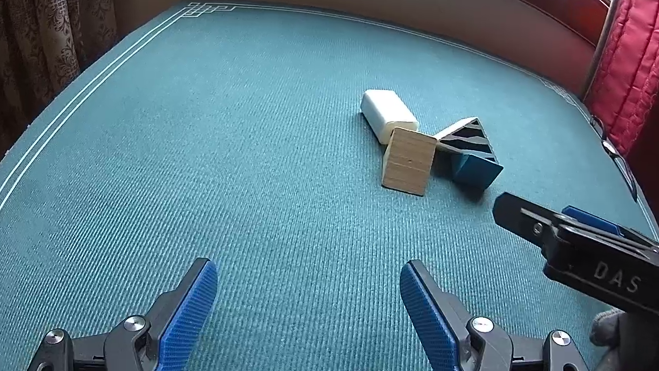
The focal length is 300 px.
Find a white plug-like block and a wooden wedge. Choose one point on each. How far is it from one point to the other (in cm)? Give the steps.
White plug-like block: pixel (388, 115), depth ≈ 20.1 cm
Wooden wedge: pixel (409, 169), depth ≈ 18.2 cm
Offset across the image ≈ 3.9 cm
Depth offset = 20.1 - 18.2 = 1.9 cm
Distance = sqrt(offset across the image^2 + depth offset^2) = sqrt(3.9^2 + 1.9^2) = 4.3 cm
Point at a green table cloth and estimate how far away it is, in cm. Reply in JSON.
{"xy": [233, 169], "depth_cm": 18.0}
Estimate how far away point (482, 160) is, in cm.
17.6
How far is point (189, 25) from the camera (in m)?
0.337
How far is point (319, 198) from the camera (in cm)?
17.3
